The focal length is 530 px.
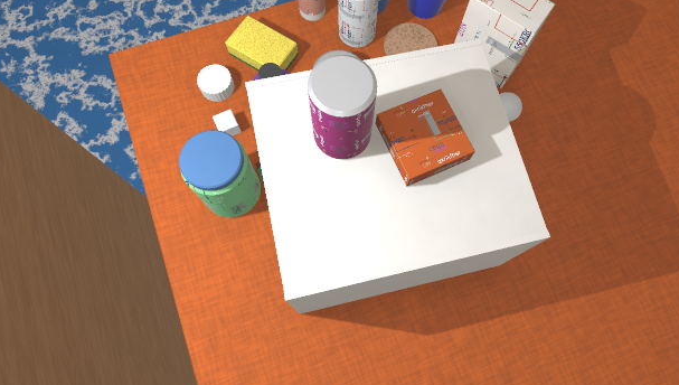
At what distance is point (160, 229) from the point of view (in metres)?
0.782

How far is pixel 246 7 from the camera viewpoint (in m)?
1.913

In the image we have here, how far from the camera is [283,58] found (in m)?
0.823

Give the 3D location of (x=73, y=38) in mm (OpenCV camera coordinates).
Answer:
(-930, -540, 1876)

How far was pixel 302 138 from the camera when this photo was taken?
0.606 meters

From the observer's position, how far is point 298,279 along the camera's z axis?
0.560 m

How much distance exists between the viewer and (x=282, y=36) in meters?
0.834

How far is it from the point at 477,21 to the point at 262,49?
0.333 meters

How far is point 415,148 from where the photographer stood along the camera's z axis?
1.876ft

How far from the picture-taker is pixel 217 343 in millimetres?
736

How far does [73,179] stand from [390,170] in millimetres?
696

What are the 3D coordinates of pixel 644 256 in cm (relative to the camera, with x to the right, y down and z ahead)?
(45.6, 9.6, 76.4)

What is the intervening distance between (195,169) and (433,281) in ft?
1.190

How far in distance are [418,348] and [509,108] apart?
1.248 ft

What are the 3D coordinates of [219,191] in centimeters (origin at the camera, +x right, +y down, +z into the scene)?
(-14.9, -0.1, 66.8)

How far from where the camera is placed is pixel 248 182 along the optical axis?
70.9cm
